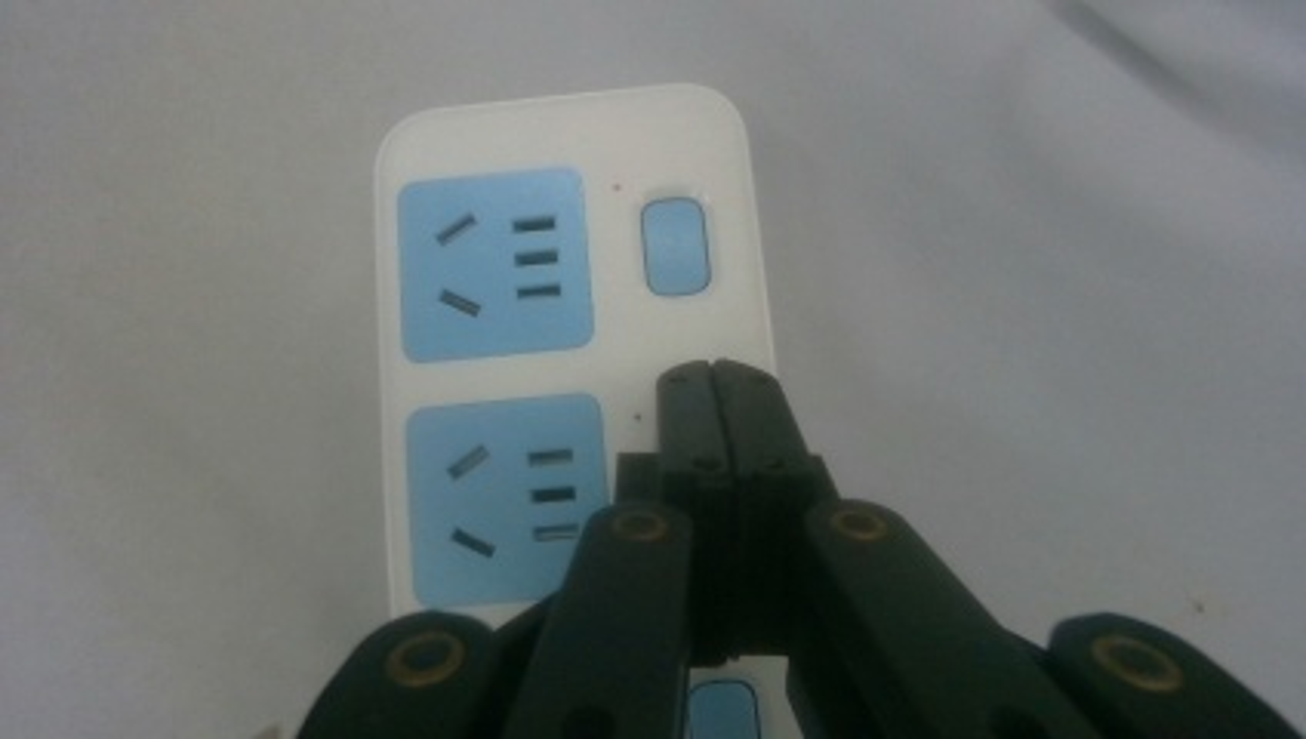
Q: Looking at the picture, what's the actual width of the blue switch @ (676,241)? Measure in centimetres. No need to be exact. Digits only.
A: 1
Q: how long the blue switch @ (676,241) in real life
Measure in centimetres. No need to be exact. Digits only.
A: 2
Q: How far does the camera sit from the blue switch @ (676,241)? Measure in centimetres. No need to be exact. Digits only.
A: 12
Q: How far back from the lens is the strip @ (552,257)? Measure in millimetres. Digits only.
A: 120
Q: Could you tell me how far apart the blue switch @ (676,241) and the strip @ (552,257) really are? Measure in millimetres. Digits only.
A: 22
